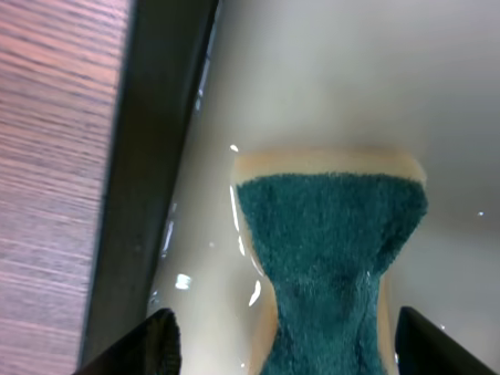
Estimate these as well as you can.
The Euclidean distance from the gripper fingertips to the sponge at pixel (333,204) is 3.5 centimetres.
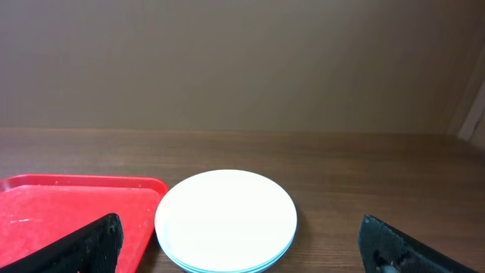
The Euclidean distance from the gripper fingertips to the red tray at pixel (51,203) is 40.4 centimetres.
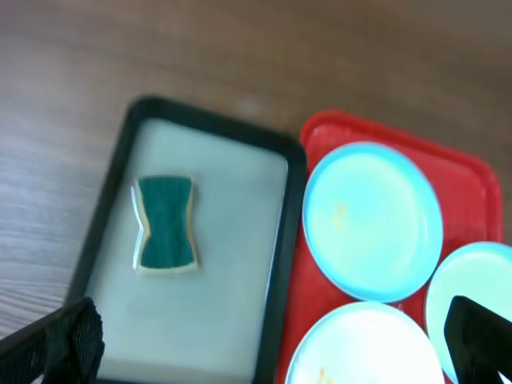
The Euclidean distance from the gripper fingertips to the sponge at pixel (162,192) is 25.7 centimetres.
